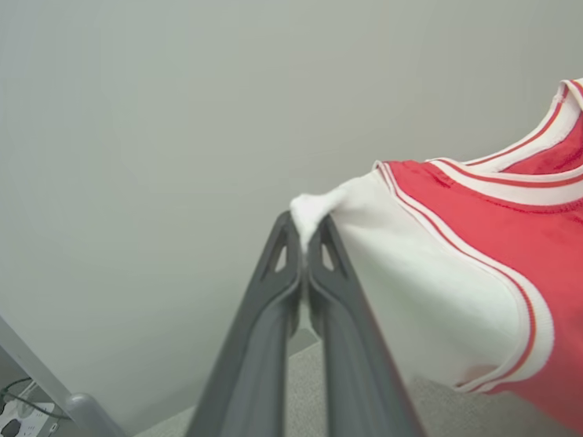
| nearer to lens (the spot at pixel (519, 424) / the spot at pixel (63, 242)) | spot at pixel (519, 424) |
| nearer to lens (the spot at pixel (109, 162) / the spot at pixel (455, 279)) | spot at pixel (455, 279) |
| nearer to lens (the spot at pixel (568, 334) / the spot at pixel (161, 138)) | spot at pixel (568, 334) |
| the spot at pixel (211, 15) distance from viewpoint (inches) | 16.5 |
